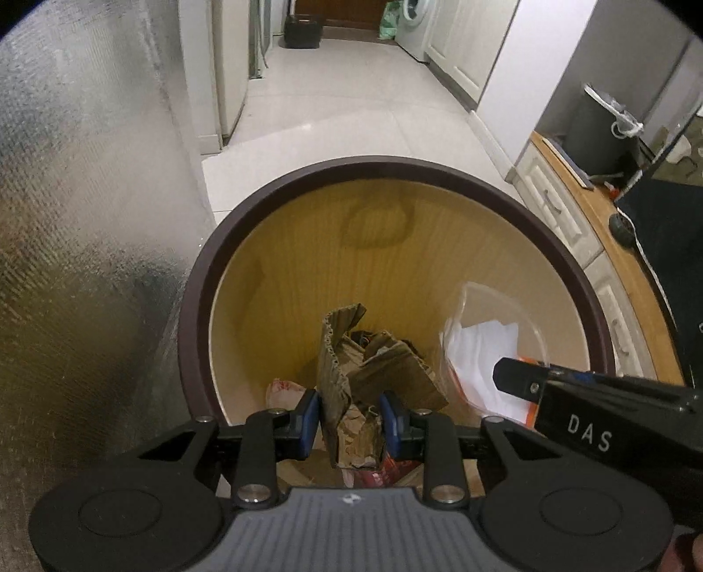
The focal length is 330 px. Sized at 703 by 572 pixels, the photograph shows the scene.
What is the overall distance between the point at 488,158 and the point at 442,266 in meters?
1.177

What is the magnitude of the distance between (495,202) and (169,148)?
28.4cm

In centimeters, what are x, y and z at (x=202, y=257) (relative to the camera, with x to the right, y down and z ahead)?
(-7.5, -3.2, 15.3)

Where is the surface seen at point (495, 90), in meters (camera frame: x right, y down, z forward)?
(0.611, -0.967, 1.025)

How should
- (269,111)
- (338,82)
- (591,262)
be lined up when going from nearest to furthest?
(591,262) < (269,111) < (338,82)

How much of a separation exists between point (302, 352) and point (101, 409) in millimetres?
204

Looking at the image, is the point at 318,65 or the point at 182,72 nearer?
the point at 182,72

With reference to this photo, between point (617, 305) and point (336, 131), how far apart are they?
3.608 ft

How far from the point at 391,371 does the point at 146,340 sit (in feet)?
0.680

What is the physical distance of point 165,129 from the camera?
0.221 metres

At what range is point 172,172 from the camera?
0.252m

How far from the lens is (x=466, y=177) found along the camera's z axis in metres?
0.215

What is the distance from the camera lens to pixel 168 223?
0.853 ft

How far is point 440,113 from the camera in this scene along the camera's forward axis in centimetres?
129.0

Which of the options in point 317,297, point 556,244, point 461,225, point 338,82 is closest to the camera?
point 556,244

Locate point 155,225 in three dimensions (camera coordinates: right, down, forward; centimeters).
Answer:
(-16.7, -8.1, 23.6)

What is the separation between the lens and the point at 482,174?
1.083m

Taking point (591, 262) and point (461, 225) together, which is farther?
point (591, 262)

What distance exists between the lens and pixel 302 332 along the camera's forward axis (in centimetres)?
31.0

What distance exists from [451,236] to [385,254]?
0.198 feet

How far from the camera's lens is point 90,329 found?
159mm

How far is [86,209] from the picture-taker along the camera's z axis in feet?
0.464

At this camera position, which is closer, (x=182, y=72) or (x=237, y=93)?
(x=182, y=72)
